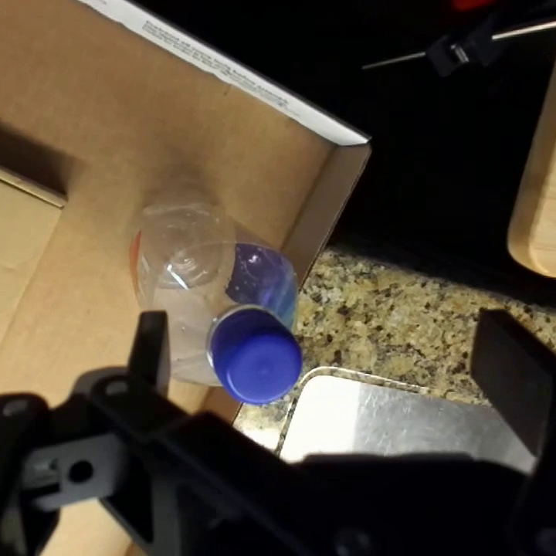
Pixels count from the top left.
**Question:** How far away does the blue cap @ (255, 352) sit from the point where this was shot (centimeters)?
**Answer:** It's 19.1 cm away.

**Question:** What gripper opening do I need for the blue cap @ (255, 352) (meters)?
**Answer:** Probably around 0.029 m.

